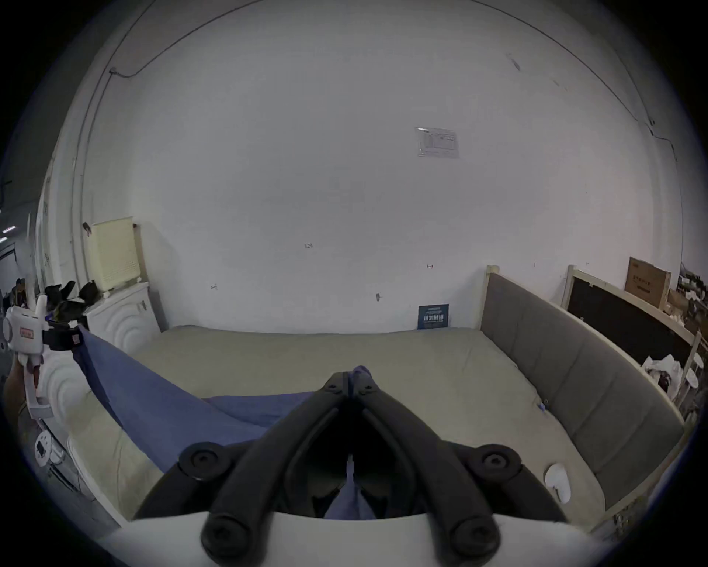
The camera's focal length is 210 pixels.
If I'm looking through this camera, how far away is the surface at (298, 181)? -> Approximately 36.6 in.
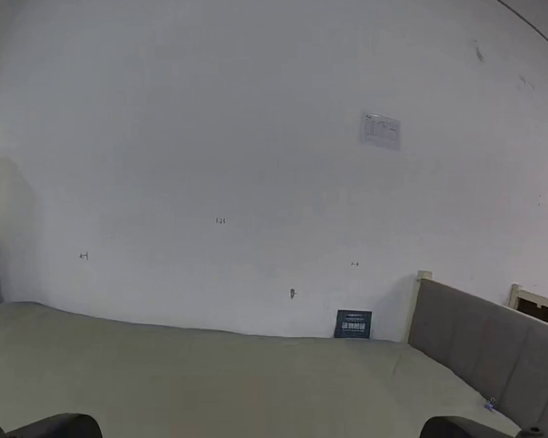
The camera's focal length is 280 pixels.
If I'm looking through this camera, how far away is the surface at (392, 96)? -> Approximately 49.9 in.
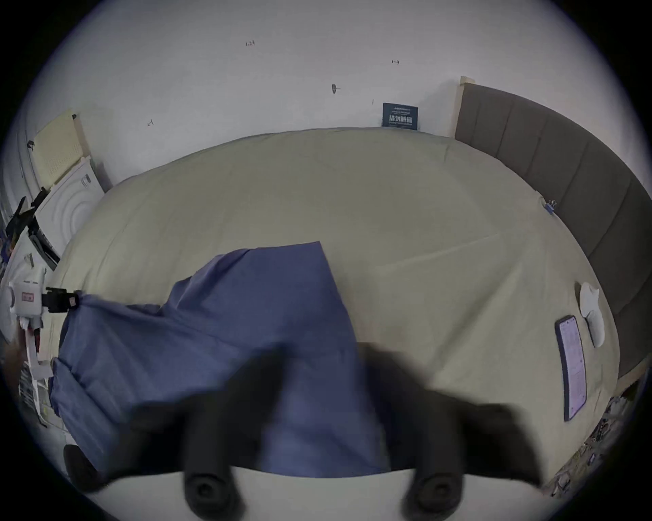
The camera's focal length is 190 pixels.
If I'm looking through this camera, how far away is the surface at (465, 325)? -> Approximately 6.2 in.
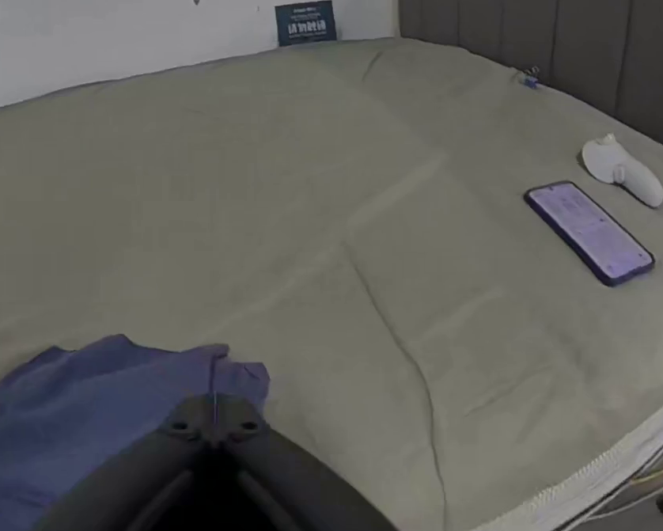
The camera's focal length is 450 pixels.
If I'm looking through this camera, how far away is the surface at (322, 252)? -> Approximately 17.2 in.
